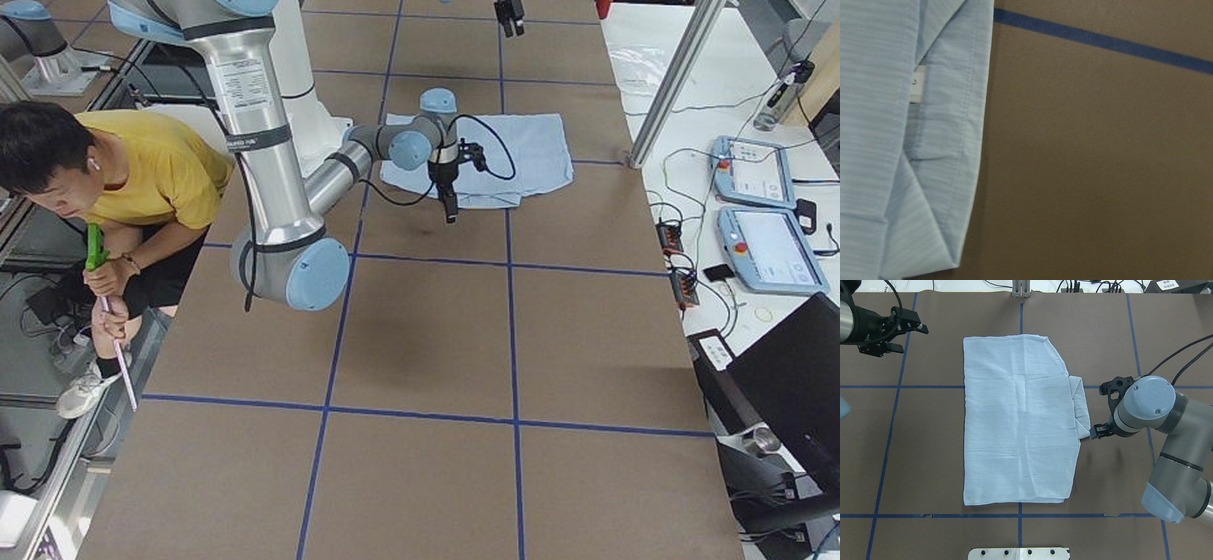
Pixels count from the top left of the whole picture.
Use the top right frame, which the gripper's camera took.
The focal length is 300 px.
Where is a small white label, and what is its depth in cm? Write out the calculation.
Position in the image: (916, 84)
Edges: (916, 103), (921, 64)
Size in pixels = √((921 - 916)² + (103 - 64)²) = 39 px
Actual size ≈ 2.6 cm
Distance = focal length × actual size / size in pixels = 300 × 2.6 / 39 = 20.0 cm
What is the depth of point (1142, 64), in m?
0.22
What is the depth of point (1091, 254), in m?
0.20
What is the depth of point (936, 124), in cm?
19.4
